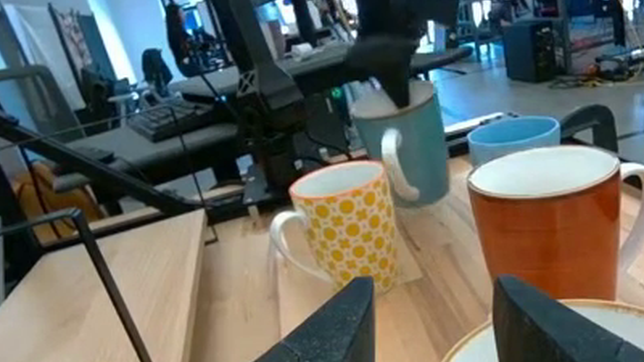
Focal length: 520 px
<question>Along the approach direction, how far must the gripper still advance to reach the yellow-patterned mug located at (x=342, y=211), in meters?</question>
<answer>0.296 metres</answer>
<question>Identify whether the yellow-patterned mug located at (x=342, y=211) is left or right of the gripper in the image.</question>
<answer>left</answer>
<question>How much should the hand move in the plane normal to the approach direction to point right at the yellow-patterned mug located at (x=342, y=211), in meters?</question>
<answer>left: 0.054 metres, then down: 0.097 metres</answer>
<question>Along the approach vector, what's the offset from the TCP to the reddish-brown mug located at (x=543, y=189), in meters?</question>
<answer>0.196 metres</answer>
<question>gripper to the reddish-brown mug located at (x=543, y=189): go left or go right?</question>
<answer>right</answer>
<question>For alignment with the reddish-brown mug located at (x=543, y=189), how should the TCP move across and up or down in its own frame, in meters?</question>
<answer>right: 0.076 metres, then down: 0.044 metres</answer>
